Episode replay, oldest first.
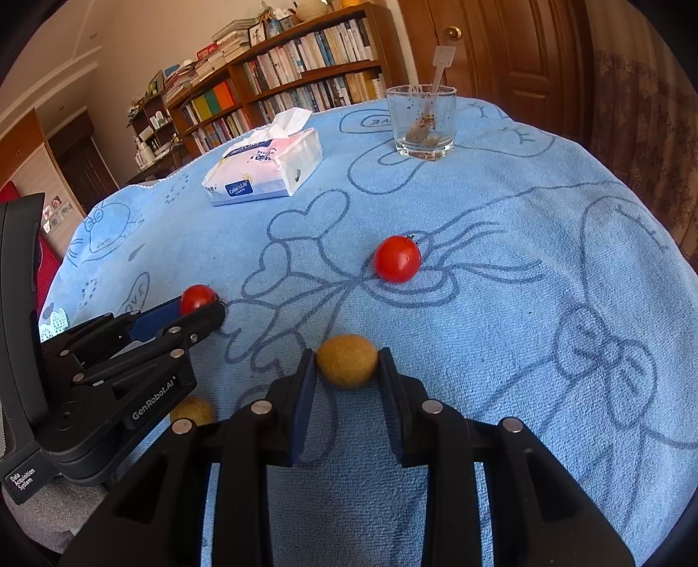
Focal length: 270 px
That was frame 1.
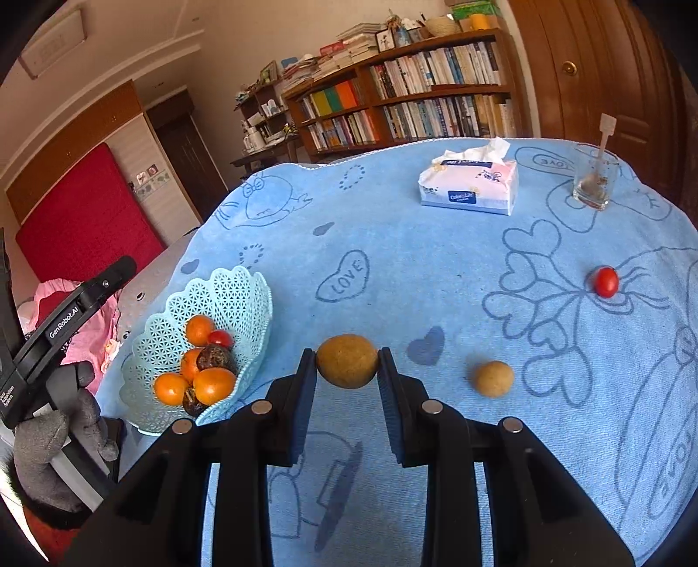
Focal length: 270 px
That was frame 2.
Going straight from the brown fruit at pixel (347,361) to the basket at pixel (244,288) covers 0.231 m.
